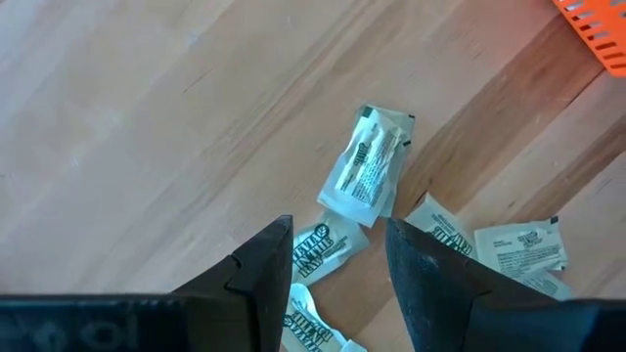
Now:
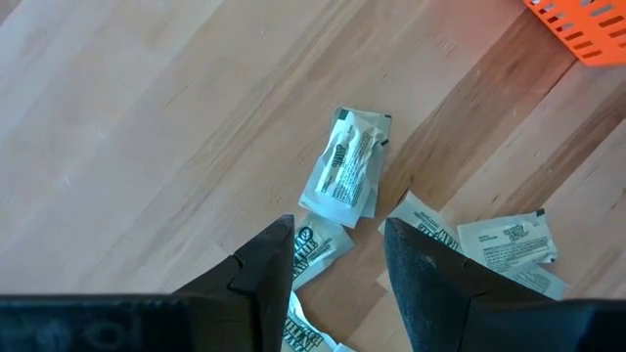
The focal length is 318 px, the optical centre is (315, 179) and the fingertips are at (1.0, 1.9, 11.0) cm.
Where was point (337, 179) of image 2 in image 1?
[358, 178]
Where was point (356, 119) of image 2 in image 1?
[380, 118]
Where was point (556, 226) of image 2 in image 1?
[567, 234]
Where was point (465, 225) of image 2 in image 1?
[481, 230]
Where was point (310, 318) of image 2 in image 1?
[321, 314]
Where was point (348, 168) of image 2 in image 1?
[370, 167]
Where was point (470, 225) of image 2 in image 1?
[487, 230]
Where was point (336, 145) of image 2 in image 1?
[359, 143]
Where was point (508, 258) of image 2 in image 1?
[520, 264]
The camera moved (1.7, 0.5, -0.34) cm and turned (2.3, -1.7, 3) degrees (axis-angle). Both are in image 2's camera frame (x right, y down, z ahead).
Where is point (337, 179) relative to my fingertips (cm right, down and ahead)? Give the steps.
Match in image 1: (358, 178)
Lens distortion: small
With the camera's turn undone = (358, 178) rotated by (-2.3, 1.7, -3) degrees = (368, 188)
Disparity in x = 368 - 337 = 31 px
Pixels from centre = 368 - 315 = 53 px
Depth = (focal length * move right - pixels from centre * move ahead) / disparity = (318 * 1.7 - 53 * (-0.34)) / 31 = (540.6 - (-18.02)) / 31 = 558.62 / 31 = 18.0 cm
Right of the camera = (x - centre x) * depth / focal length = (337 - 315) * 18.0 / 318 = 1.2 cm
Down from the camera = (y - centre y) * depth / focal length = (179 - 179) * 18.0 / 318 = 0.0 cm
From the fingertips = (right, down, depth) - fingertips = (1.2, 0.0, 18.0) - (1.0, 1.9, 11.0) = (0.2, -1.9, 7.0) cm
Between the fingers? no
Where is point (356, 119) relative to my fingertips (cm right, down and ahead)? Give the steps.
Match in image 1: (380, 118)
Lens distortion: small
With the camera's turn undone = (380, 118) rotated by (-2.3, 1.7, -3) degrees = (386, 127)
Disparity in x = 386 - 356 = 30 px
Pixels from centre = 386 - 315 = 71 px
Depth = (focal length * move right - pixels from centre * move ahead) / disparity = (318 * 1.7 - 71 * (-0.34)) / 30 = (540.6 - (-24.14)) / 30 = 564.74 / 30 = 18.8 cm
Right of the camera = (x - centre x) * depth / focal length = (356 - 315) * 18.8 / 318 = 2.4 cm
Down from the camera = (y - centre y) * depth / focal length = (119 - 179) * 18.8 / 318 = -3.5 cm
From the fingertips = (right, down, depth) - fingertips = (2.4, -3.5, 18.8) - (1.0, 1.9, 11.0) = (1.4, -5.4, 7.8) cm
Between the fingers? no
